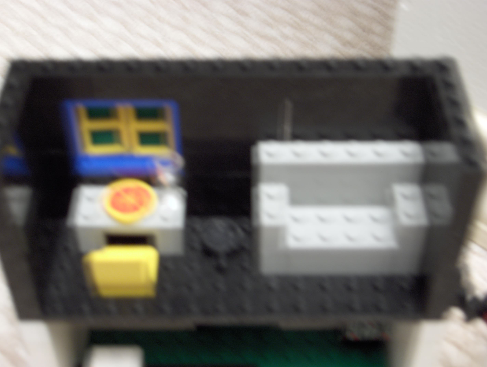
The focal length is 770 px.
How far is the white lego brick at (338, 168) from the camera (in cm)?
23.5
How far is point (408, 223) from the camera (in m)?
0.230
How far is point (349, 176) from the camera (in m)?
0.231
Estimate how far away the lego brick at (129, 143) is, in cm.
23.7
